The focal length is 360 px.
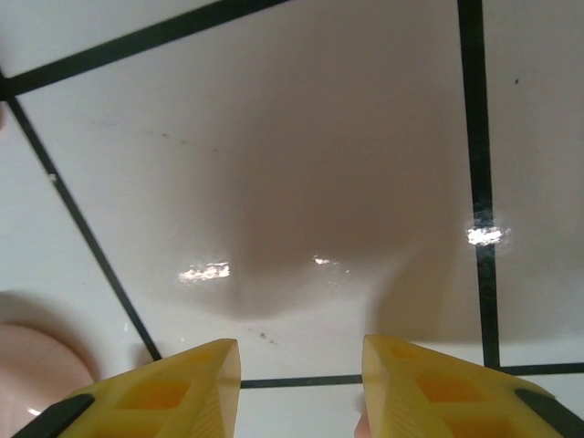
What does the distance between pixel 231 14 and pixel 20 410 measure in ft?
0.41

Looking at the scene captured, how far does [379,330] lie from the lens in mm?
96

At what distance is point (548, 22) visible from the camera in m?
0.06

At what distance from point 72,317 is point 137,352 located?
0.02 metres

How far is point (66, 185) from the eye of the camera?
92 millimetres

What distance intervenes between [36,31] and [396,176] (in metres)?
0.08

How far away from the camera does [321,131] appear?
2.96 inches

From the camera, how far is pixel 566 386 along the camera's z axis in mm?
94

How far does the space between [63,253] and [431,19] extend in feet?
0.36

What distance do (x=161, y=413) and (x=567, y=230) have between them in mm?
87

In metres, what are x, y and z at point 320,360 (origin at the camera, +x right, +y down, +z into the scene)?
(0.008, 0.040, 0.105)

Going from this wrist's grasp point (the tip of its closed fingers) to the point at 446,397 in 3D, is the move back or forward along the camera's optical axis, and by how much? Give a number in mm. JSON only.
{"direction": "back", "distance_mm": 22}

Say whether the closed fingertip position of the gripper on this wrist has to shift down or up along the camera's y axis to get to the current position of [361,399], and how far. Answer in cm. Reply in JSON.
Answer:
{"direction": "down", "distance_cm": 2.0}

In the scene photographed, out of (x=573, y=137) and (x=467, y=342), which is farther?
(x=467, y=342)

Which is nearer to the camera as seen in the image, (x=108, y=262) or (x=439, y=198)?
(x=439, y=198)

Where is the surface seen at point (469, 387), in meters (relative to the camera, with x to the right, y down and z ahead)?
(0.033, 0.031, 0.067)

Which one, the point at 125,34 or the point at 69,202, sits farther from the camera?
the point at 69,202

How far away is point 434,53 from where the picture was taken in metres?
0.07

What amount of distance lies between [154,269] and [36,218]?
0.04m

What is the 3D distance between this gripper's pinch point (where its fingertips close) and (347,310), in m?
0.02

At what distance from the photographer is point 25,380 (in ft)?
0.35

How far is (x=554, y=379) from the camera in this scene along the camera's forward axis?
94 millimetres

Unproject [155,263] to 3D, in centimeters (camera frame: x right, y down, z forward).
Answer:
(-3.7, 1.1, 9.9)

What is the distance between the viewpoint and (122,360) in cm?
12.1

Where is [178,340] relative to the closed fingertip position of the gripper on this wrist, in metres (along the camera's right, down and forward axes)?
(-0.037, 0.002, 0.019)
